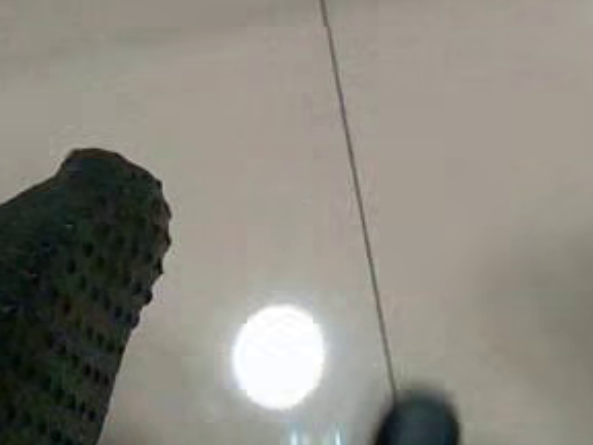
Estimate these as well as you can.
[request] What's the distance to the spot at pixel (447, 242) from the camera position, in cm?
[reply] 63.0 centimeters.
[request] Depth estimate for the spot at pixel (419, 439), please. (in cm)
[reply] 58.7 centimeters.
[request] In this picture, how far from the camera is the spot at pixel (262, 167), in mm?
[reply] 652 millimeters.
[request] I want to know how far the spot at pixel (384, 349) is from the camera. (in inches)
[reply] 24.6 inches.
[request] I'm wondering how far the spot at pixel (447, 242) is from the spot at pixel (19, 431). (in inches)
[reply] 22.7 inches.
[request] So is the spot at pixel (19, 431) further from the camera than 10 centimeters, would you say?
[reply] No.
